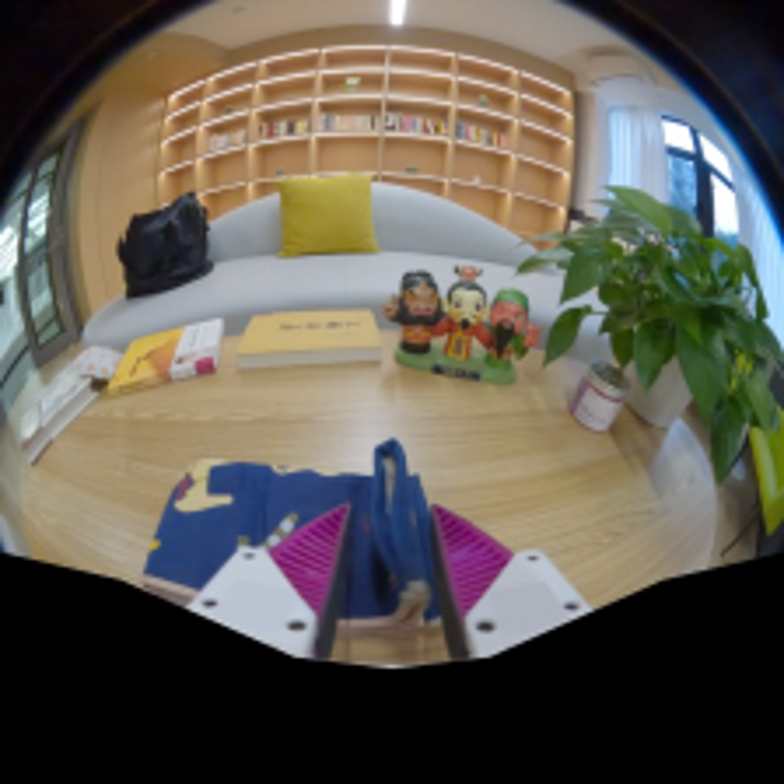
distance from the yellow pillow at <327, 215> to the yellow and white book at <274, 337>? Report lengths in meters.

The real-world distance between the yellow pillow at <327, 215> and the yellow and white book at <274, 337> is approximately 0.909 m.

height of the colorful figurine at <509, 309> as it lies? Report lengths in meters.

The colorful figurine at <509, 309> rises 0.108 m from the table.

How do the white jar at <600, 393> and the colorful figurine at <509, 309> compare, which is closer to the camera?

Of the white jar at <600, 393> and the colorful figurine at <509, 309>, the camera is closer to the white jar.

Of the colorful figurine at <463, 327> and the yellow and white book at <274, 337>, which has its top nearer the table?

Of the colorful figurine at <463, 327> and the yellow and white book at <274, 337>, the yellow and white book is less tall.

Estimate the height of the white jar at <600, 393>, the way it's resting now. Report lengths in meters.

As it sits, the white jar at <600, 393> is 0.070 m tall.

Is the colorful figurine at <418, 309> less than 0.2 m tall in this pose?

Yep.

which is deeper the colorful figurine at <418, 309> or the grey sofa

Given the colorful figurine at <418, 309> and the grey sofa, the farther one from the lens is the grey sofa.

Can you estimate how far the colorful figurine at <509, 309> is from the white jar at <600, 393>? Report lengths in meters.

The actual distance between the white jar at <600, 393> and the colorful figurine at <509, 309> is close to 0.161 m.

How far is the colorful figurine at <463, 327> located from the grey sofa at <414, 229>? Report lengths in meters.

The straight-line distance between the colorful figurine at <463, 327> and the grey sofa at <414, 229> is 1.044 m.

